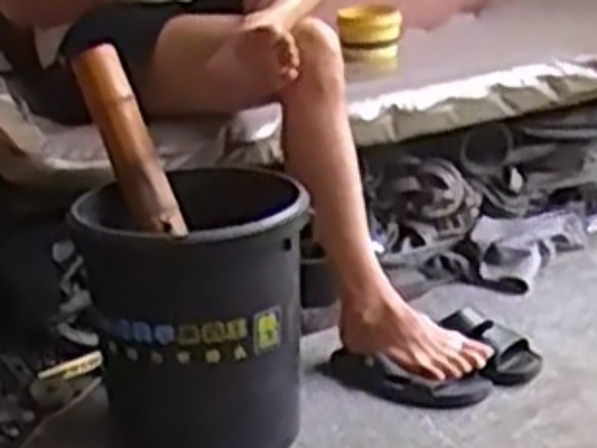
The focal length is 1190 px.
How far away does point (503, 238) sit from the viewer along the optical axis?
90.83 inches

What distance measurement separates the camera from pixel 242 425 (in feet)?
5.197

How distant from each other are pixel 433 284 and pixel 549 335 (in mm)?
268

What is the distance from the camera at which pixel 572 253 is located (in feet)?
7.760

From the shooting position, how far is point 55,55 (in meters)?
2.100

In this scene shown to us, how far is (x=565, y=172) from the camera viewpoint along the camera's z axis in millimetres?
2534

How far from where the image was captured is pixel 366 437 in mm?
1664

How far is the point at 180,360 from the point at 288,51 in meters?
0.458

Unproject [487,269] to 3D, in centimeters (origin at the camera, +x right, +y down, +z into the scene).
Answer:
(34.4, 8.5, 221.0)

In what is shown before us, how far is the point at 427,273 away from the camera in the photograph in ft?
7.360

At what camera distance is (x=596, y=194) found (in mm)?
2552

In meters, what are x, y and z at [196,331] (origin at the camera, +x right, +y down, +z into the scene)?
(-0.133, 0.139, 1.528)

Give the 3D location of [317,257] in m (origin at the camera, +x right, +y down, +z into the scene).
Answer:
(0.031, 0.057, 1.988)

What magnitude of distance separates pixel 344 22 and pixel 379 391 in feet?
3.204

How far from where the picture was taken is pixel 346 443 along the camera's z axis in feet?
5.402
